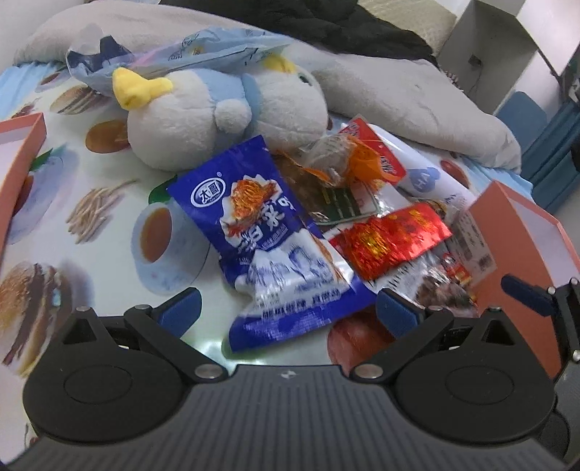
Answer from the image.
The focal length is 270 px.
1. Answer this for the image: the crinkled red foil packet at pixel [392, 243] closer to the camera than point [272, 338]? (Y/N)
N
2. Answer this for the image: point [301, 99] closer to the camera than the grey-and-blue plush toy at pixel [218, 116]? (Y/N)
N
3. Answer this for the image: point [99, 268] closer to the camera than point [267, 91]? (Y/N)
Y
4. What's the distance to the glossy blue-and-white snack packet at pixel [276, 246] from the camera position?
19.9 centimeters
